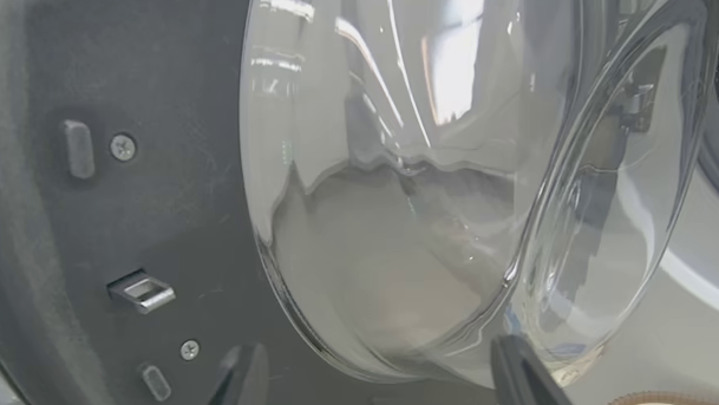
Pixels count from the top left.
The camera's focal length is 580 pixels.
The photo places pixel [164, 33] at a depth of 0.180 m.
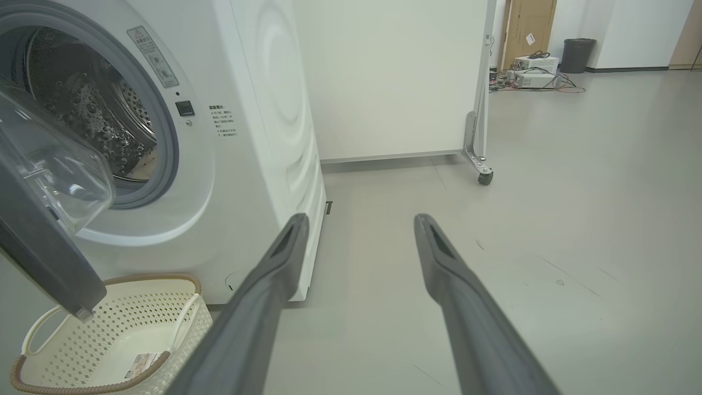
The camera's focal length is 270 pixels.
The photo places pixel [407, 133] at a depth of 1.058 m.
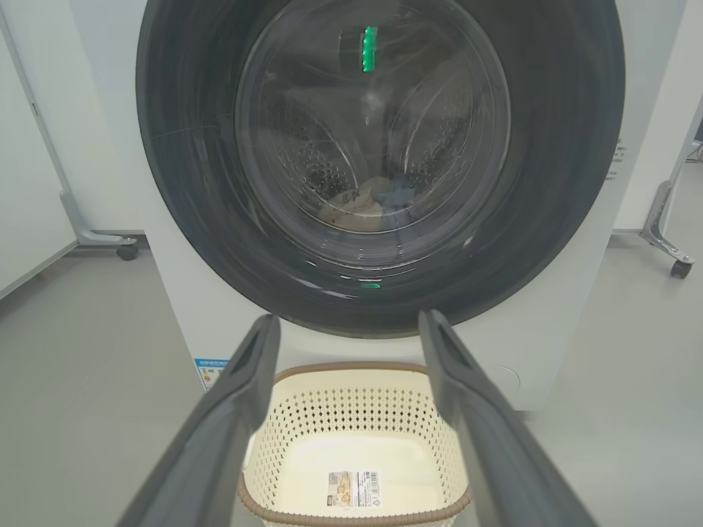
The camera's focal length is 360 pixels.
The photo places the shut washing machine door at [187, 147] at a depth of 0.393 m.
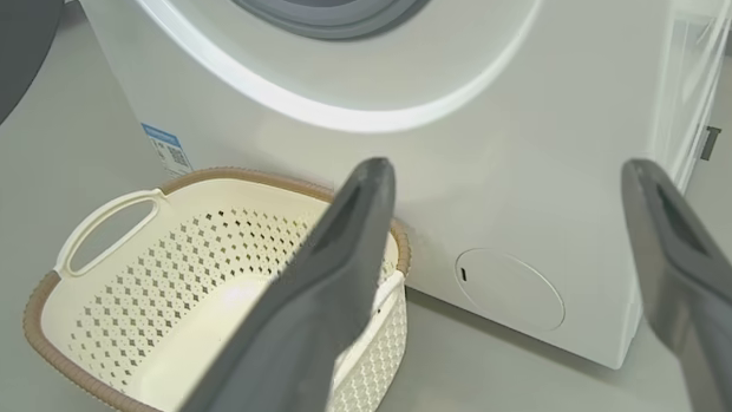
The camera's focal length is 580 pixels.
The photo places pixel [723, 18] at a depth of 0.548 m.
